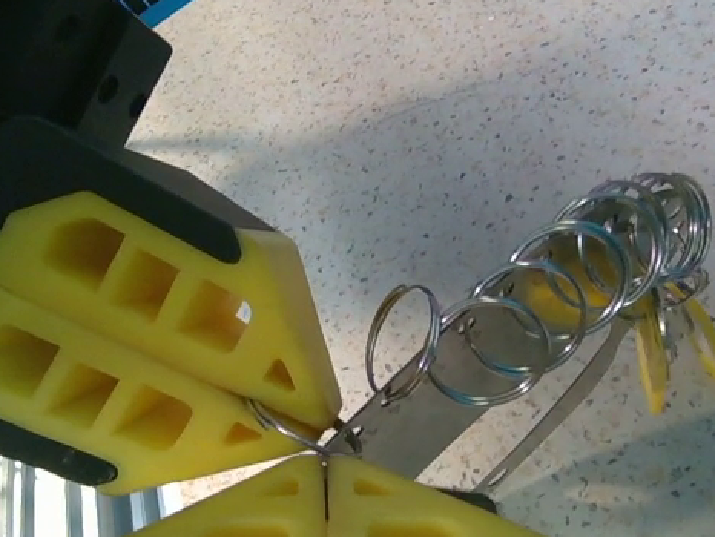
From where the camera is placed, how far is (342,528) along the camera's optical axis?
0.069m

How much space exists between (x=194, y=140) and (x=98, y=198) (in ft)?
1.092

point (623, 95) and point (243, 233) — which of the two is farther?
point (623, 95)

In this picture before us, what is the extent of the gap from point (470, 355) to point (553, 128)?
0.193 meters

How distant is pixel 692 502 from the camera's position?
186 millimetres

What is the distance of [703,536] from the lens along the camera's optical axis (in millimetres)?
181

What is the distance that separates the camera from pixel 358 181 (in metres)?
0.317

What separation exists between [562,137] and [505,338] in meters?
0.184

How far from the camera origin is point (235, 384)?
0.102 m

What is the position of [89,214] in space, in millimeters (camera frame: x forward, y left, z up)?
(90, 41, 8)

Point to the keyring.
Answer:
[436, 381]

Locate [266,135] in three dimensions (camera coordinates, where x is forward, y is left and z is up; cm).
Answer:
(37.2, 5.7, 8.3)

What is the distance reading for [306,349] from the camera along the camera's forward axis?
0.104 metres

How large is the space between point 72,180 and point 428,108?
0.851 feet

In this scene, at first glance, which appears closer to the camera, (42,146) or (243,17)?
(42,146)

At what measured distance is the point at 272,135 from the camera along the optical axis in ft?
1.211

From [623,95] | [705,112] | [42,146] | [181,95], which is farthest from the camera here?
[181,95]

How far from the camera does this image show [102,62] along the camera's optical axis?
124mm
